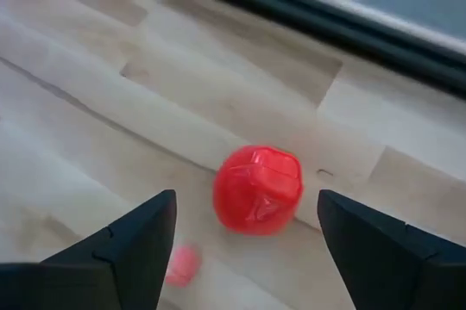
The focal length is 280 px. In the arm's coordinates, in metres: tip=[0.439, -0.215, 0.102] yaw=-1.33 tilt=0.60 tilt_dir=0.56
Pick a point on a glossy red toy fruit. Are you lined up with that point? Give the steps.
Glossy red toy fruit: at (257, 189)
Where the gripper would land, going straight down: (266, 205)
Offset right in the image ~ -0.004 m
Offset up in the image ~ 0.008 m
Image right, in the arm's axes = (cos(yaw), sin(yaw)) = (cos(-1.33), sin(-1.33)) = (0.238, -0.971)
Image up, in the arm's axes = (-sin(yaw), cos(yaw)) = (0.971, 0.238)
Move = offset right * image right + offset up * image up = -0.004 * (0.238, -0.971) + 0.008 * (0.971, 0.238) = (0.007, 0.006) m
New position = tip + move = (0.439, -0.215) + (0.007, 0.006) = (0.446, -0.209) m
Distance to move = sqrt(0.007**2 + 0.006**2) = 0.009 m
Lined up (within 0.02 m)? 0.009 < 0.02, so yes
